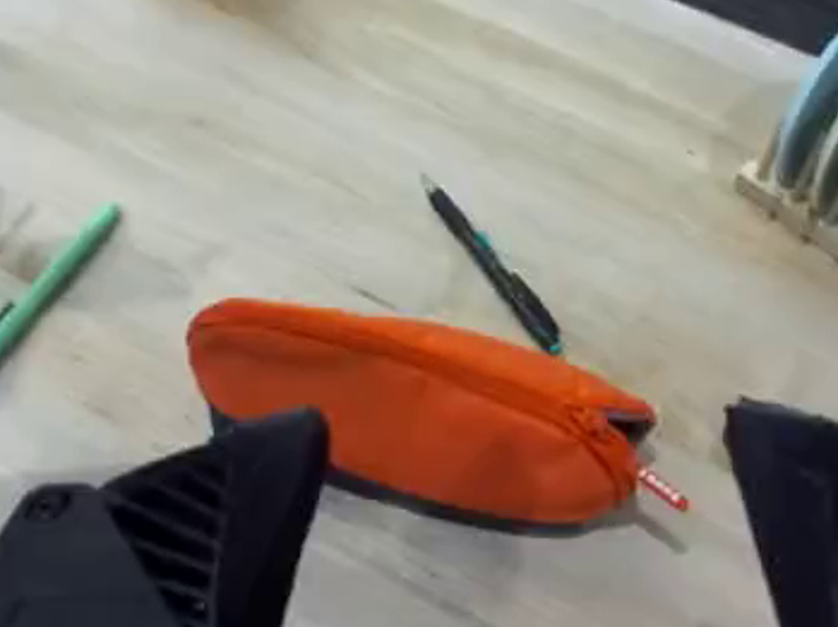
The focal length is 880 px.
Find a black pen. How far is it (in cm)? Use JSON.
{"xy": [507, 282], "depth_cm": 51.8}
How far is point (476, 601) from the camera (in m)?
0.45
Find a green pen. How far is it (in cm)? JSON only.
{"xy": [22, 311], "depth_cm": 49.7}
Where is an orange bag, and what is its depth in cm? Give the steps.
Position in the image: (481, 431)
Edges: (190, 347), (635, 474)
Size in pixels = √((635 − 190)² + (474 − 347)²) = 463 px
Actual size ≈ 22.4 cm
Distance = focal length × actual size / size in pixels = 880 × 22.4 / 463 = 42.6 cm
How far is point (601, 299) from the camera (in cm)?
52.4
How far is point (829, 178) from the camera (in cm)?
49.3
